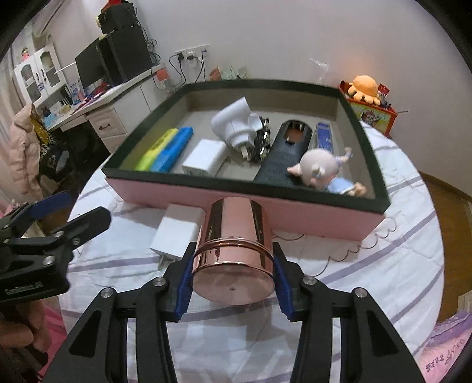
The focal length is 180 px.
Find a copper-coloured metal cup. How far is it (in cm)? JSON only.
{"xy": [233, 265], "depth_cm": 7.9}
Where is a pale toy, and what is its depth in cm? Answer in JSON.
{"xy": [318, 168], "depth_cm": 14.6}
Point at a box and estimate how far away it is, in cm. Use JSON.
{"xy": [297, 208], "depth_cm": 12.7}
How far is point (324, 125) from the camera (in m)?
0.217
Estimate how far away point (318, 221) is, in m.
0.134
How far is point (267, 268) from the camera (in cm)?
8.4
